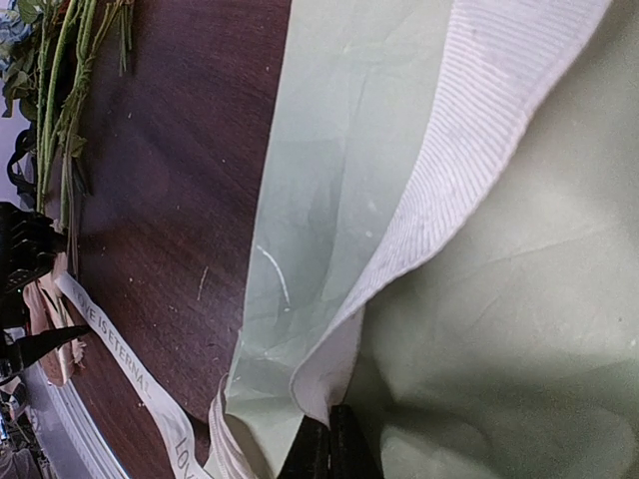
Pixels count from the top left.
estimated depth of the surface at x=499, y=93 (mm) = 77
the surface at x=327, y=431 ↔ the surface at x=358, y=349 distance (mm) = 28
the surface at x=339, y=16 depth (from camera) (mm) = 110
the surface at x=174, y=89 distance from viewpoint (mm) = 162
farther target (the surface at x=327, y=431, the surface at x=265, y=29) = surface at x=265, y=29
